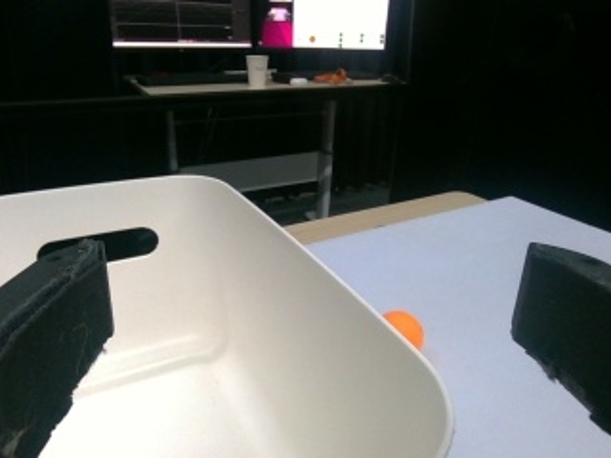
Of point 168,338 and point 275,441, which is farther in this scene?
point 168,338

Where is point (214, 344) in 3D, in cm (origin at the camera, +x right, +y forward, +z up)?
(-7.7, 34.4, -9.7)

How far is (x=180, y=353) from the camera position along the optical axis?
33.8 cm

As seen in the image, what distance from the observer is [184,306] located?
13.43 inches

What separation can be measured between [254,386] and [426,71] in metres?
1.657

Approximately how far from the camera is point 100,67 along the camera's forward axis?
4.293 feet

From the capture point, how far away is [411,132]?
5.937ft

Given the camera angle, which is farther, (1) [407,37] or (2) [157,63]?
(1) [407,37]

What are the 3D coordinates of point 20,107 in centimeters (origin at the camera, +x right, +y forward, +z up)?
(-66.6, 91.4, 28.3)

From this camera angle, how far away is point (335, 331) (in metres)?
0.193

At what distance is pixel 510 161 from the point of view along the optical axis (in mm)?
1354

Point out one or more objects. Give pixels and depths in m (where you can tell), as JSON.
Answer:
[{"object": "bin", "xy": [186, 315], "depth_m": 0.345}, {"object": "ball", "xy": [403, 327]}]

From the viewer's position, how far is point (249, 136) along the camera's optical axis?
6.907ft

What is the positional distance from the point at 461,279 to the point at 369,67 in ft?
5.555

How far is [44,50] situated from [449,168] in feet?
4.733

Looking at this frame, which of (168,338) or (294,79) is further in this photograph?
(294,79)

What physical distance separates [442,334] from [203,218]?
0.245 meters

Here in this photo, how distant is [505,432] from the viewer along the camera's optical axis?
30.1 centimetres
